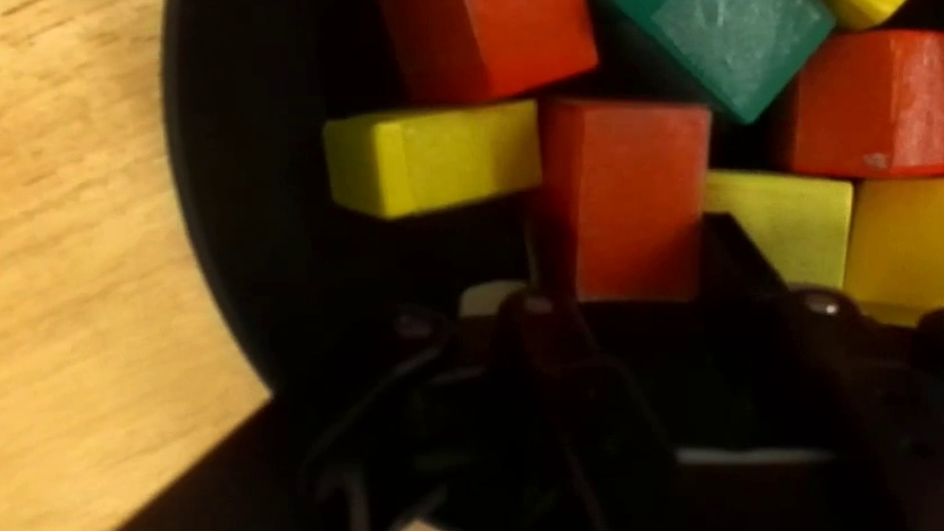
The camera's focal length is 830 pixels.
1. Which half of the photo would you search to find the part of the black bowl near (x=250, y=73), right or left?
left
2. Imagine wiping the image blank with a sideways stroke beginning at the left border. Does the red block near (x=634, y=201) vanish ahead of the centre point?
no
